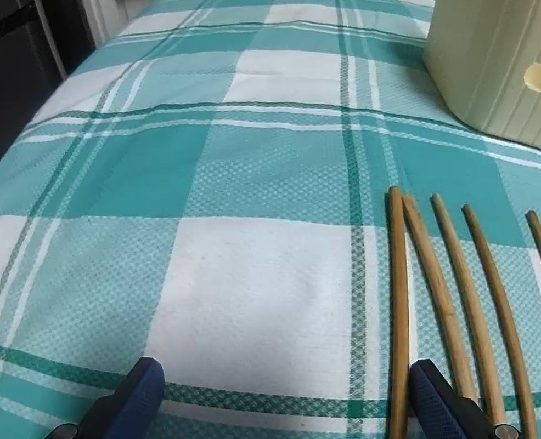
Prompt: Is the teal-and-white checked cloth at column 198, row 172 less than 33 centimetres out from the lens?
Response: yep

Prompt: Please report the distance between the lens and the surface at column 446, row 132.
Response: 19.2 centimetres

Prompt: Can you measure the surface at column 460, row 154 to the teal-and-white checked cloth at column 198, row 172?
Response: 15.0 centimetres

